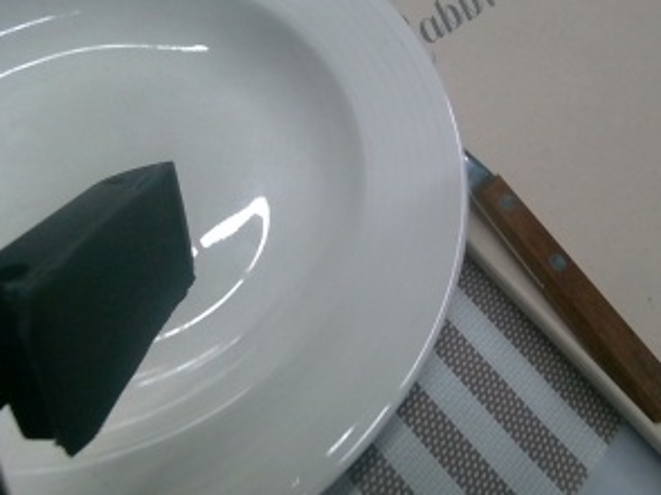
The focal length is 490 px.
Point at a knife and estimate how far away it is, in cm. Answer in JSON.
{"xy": [610, 340], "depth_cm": 16.1}
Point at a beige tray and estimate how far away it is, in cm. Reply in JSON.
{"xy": [632, 70], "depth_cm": 22.7}
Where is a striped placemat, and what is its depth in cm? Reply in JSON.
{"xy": [502, 426], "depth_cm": 15.7}
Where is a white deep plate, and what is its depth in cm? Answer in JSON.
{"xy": [239, 66], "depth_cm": 17.6}
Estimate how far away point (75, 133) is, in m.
0.158
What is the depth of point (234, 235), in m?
0.157
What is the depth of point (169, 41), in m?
0.173
